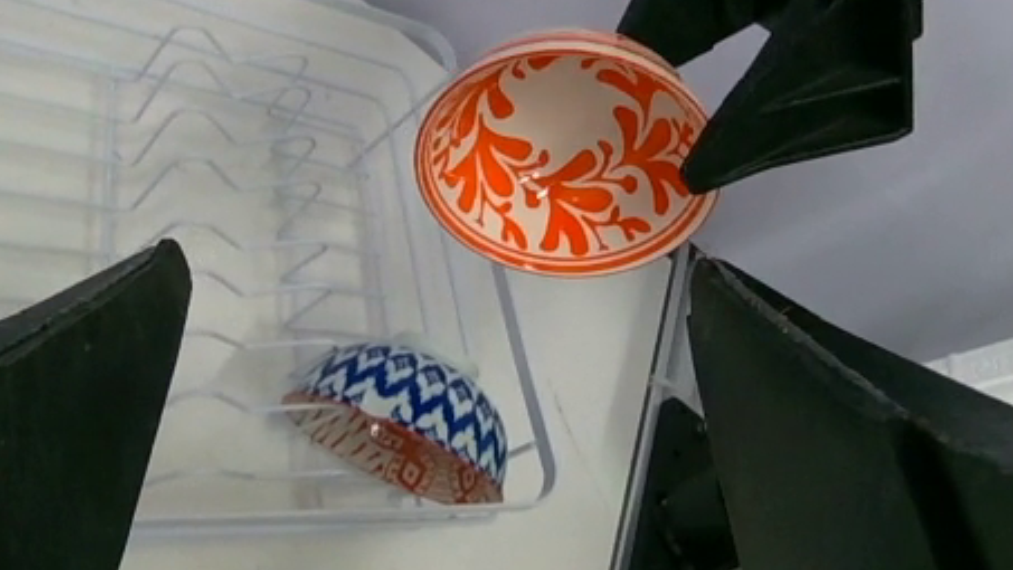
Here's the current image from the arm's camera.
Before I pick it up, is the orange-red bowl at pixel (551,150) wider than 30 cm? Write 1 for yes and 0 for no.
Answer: 0
